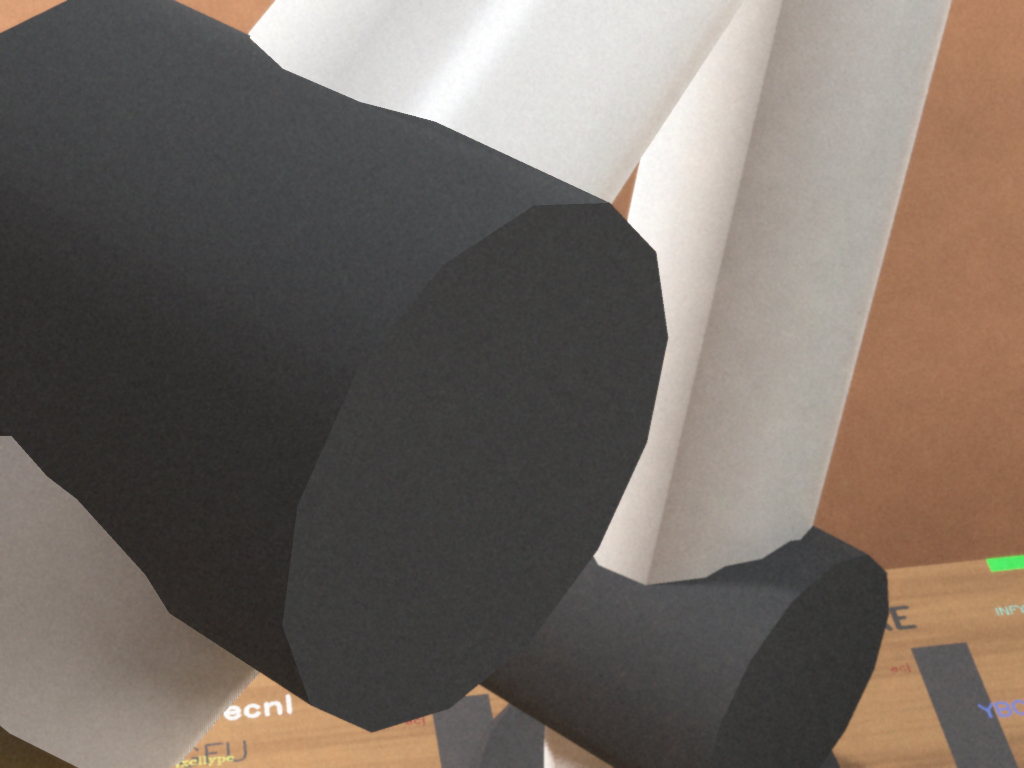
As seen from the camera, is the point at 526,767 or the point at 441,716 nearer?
the point at 526,767

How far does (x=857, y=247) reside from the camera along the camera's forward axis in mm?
675

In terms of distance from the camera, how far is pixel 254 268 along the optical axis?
14.75 inches

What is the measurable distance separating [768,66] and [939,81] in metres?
0.535

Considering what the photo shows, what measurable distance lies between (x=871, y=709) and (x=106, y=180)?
0.546 m

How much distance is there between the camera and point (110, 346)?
0.383m

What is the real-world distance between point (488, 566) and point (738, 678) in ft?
0.967

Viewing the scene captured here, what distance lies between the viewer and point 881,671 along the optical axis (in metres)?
0.895

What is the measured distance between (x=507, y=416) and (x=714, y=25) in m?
0.117

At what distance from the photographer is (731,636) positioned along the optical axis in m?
0.699

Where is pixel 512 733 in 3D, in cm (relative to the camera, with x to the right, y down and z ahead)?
(0.0, 11.8, 82.4)

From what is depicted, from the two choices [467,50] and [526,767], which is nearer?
[467,50]

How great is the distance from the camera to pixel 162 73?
0.408 metres

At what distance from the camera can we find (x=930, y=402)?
4.210ft

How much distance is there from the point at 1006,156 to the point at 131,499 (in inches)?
34.25

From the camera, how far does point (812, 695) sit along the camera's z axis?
0.741 m

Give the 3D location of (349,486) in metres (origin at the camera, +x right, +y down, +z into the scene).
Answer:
(-0.025, 0.016, 0.370)

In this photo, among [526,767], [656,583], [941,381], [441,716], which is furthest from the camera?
[941,381]

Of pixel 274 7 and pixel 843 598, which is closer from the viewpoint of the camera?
pixel 274 7

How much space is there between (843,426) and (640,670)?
594mm

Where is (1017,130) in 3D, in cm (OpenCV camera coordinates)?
(24.6, -12.3, 118.2)

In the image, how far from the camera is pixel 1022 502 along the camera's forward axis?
133.9 centimetres

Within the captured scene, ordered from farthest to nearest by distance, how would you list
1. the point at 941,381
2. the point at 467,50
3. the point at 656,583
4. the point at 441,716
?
the point at 941,381 > the point at 441,716 > the point at 656,583 > the point at 467,50
